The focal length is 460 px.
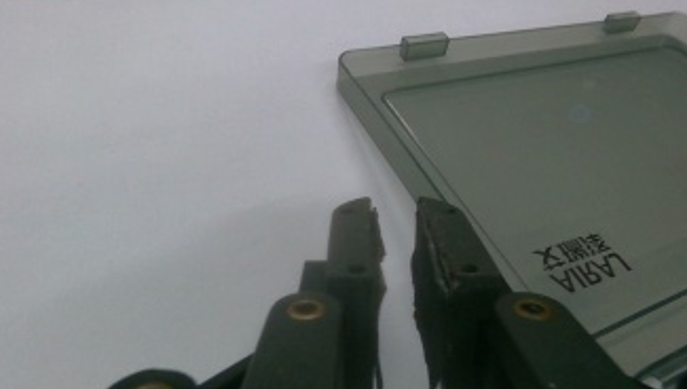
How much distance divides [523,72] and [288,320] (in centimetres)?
17.5

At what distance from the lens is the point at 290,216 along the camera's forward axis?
14.3 centimetres

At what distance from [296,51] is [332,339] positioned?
0.476 ft

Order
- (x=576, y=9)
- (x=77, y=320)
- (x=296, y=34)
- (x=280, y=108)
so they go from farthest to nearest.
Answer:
(x=576, y=9) → (x=296, y=34) → (x=280, y=108) → (x=77, y=320)

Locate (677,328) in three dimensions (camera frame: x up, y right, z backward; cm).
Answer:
(-3.3, 8.1, -10.9)

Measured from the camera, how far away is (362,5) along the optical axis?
0.212 metres

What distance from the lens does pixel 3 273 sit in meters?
0.118

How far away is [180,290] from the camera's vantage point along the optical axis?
12.4 cm

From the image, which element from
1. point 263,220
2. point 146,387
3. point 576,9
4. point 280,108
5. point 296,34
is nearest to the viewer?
point 146,387

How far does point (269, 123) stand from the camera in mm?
163

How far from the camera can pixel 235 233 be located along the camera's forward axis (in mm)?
137

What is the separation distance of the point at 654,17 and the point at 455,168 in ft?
0.589

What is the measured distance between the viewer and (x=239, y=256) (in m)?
0.133

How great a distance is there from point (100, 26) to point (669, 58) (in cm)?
26.3

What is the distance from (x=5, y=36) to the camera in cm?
16.4

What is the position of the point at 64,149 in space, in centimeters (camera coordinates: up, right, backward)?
(1.4, -8.6, -14.2)

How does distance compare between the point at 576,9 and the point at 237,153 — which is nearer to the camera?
the point at 237,153

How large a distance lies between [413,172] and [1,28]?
0.508 feet

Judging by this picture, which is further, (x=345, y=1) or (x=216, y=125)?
(x=345, y=1)

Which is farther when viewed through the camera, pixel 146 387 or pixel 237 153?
pixel 237 153

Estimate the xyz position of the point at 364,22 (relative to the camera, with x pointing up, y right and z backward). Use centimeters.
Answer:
(7.6, 0.9, -20.5)

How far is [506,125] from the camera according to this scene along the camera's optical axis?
18.1 centimetres

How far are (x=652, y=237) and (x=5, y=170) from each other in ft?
0.668
